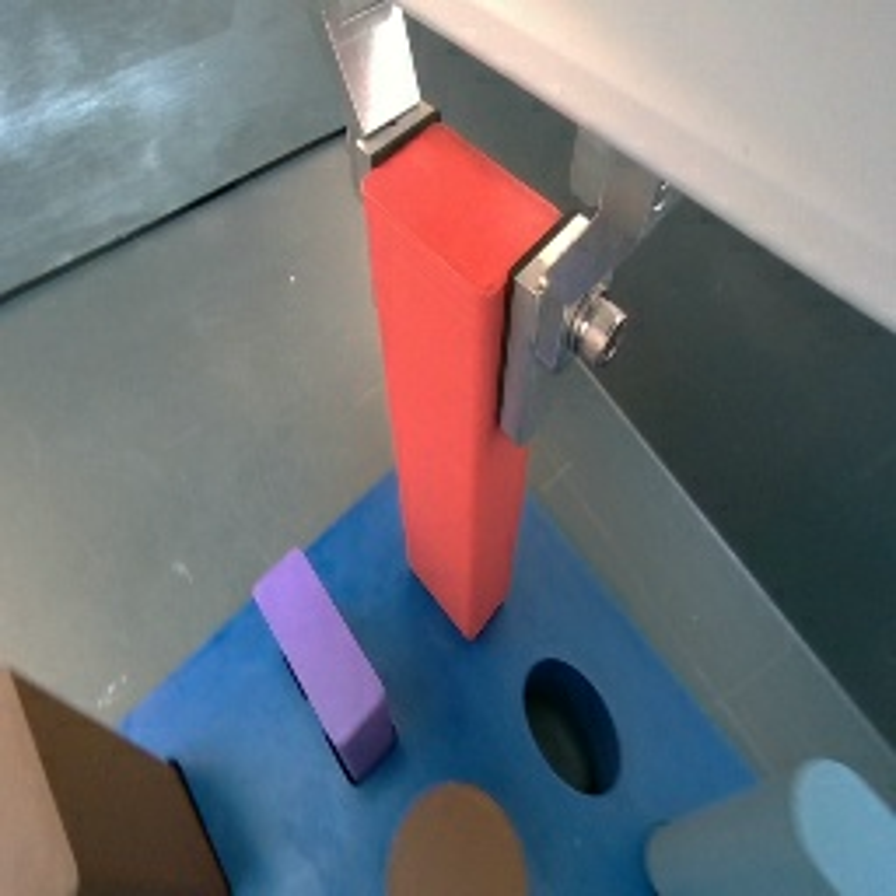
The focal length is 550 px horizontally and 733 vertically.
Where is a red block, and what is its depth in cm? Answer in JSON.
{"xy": [446, 225], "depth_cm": 11.9}
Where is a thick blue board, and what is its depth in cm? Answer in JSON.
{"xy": [281, 817], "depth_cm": 20.8}
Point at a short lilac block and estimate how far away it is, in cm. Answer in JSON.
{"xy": [348, 694], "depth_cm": 17.7}
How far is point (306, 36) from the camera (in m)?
0.446
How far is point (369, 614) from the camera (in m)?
0.242
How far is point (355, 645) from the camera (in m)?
0.183
